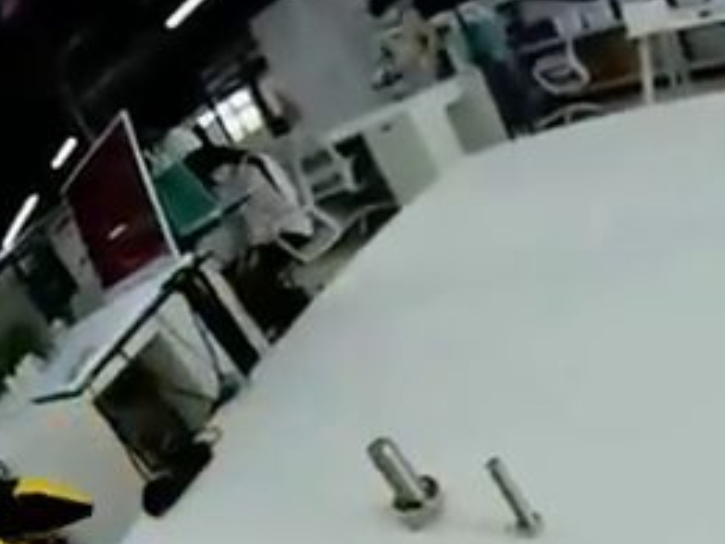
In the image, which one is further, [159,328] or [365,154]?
[365,154]

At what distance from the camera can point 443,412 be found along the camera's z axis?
0.485 metres

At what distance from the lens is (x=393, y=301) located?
2.550ft

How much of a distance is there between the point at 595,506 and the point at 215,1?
21.731ft

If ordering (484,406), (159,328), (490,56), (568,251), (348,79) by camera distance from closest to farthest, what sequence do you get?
(484,406), (568,251), (159,328), (490,56), (348,79)

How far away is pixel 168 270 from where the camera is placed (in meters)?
0.851

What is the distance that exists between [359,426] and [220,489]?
17.8 centimetres

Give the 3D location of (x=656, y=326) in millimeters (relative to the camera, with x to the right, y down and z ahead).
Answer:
(236, 37, 433)

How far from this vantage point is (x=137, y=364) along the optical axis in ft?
7.471

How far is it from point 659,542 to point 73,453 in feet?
7.261

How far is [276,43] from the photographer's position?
5982mm

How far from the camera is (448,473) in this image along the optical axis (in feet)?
1.349

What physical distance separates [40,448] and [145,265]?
147.4 centimetres

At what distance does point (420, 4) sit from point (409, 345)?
3.980 metres

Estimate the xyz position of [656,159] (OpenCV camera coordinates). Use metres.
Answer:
(0.415, -0.186, 0.782)

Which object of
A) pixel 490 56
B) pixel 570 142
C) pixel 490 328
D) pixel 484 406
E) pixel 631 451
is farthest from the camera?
pixel 490 56

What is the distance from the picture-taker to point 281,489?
1.699ft

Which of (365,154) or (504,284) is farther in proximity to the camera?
(365,154)

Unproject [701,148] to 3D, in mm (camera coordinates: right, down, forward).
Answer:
(471, -207, 746)

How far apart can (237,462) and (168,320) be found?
5.663 ft

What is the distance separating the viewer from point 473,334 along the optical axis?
22.76 inches

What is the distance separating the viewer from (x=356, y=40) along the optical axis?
5.756 metres

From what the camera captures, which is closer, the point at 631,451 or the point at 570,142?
the point at 631,451
